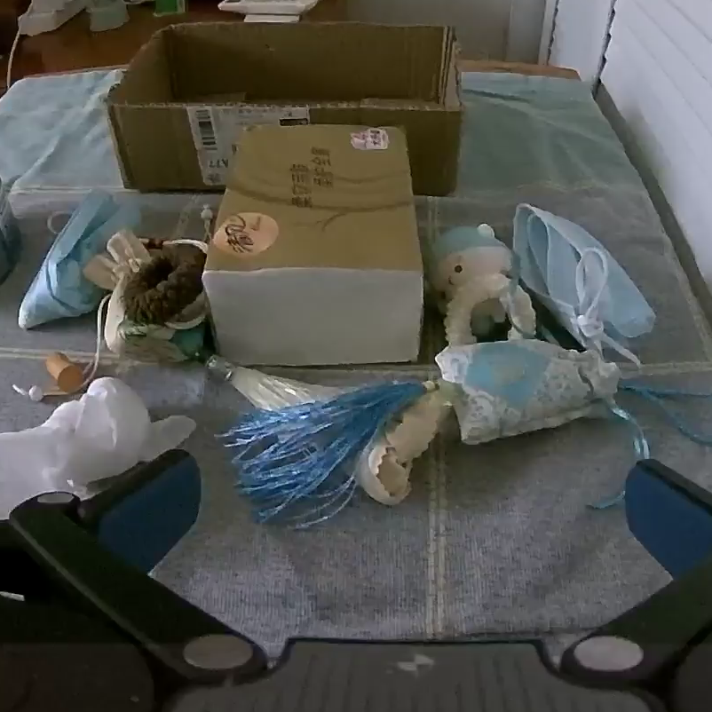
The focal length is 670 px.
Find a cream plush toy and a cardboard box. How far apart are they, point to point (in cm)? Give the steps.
Cream plush toy: at (474, 286), depth ≈ 29.8 cm
Cardboard box: at (316, 262), depth ≈ 27.7 cm
Offset across the image ≈ 6.9 cm
Depth offset = 29.8 - 27.7 = 2.1 cm
Distance = √(offset across the image² + depth offset²) = √(6.9² + 2.1²) = 7.2 cm
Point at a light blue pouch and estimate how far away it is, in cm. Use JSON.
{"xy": [60, 289], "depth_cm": 30.4}
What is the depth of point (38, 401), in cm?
28.8
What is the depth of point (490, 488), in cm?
26.7
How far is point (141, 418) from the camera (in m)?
0.260
